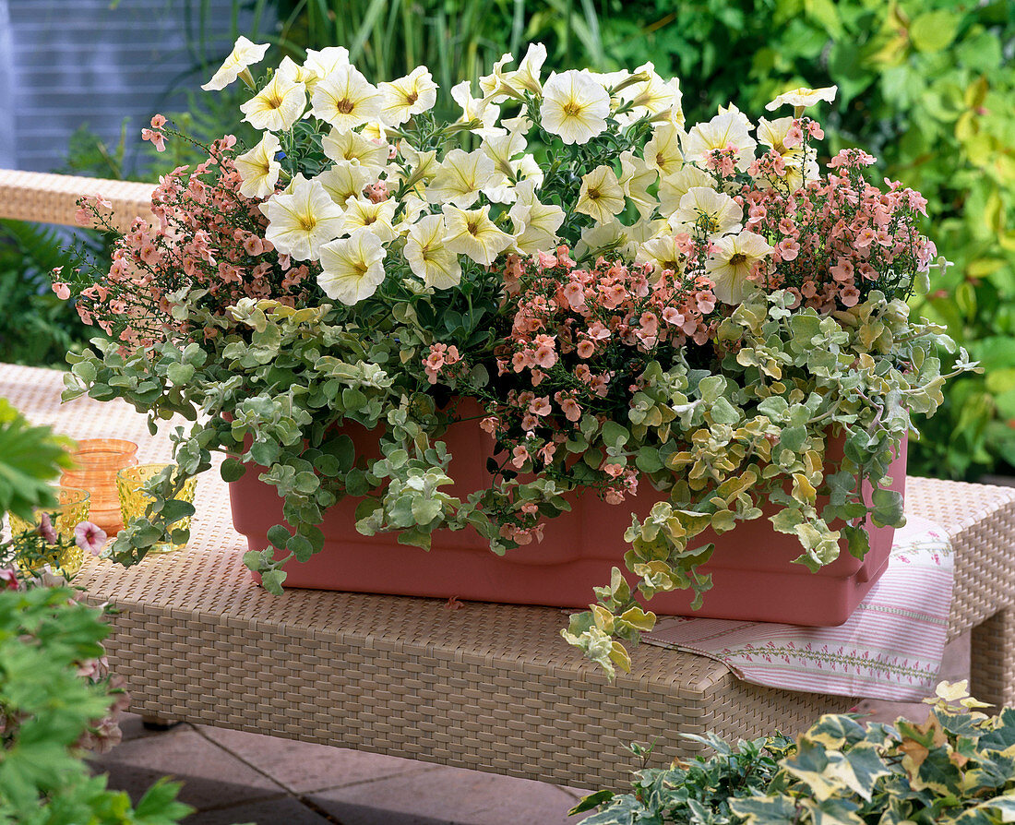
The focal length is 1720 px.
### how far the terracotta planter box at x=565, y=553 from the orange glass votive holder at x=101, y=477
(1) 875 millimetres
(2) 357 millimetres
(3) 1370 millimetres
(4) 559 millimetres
(4)

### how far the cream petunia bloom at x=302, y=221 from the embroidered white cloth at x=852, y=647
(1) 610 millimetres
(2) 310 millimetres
(1)

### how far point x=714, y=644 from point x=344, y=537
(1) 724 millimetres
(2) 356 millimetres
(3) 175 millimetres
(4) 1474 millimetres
(2)

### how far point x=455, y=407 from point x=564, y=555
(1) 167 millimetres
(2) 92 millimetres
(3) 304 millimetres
(1)

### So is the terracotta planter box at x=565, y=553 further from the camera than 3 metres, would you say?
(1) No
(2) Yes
(1)

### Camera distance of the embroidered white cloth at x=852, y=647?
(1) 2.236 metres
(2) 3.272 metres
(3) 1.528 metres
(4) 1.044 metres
(3)

